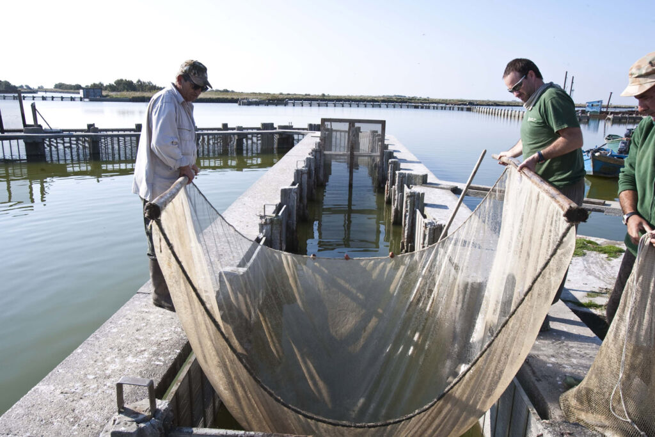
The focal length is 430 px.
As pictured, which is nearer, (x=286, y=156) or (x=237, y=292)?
(x=237, y=292)

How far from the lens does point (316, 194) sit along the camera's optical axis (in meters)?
13.7

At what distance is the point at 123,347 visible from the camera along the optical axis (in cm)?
309

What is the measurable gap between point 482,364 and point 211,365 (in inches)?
57.5

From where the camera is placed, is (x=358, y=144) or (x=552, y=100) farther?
(x=358, y=144)

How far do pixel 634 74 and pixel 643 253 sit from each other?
971mm

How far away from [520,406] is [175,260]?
7.59ft

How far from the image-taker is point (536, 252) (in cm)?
231

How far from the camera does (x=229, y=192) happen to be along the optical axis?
1325 cm

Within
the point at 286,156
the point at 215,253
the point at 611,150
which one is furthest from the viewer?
the point at 611,150

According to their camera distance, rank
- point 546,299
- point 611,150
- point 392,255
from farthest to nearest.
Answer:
point 611,150, point 392,255, point 546,299

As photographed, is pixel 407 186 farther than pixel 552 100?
Yes

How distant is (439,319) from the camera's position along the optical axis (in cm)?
321

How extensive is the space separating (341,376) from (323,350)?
233mm

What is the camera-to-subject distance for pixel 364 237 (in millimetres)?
9789

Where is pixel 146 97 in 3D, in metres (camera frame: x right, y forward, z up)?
(-33.09, 79.31, 22.14)

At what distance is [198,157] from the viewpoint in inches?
800

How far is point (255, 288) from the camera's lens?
10.8ft

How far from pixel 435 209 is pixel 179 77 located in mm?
5632

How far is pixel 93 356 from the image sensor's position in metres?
2.97

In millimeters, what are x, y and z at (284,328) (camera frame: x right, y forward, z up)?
(-325, 3307, -840)

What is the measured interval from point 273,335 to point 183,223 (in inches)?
47.7

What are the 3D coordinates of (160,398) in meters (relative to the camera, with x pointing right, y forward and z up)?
(-1.06, 2.76, -1.14)
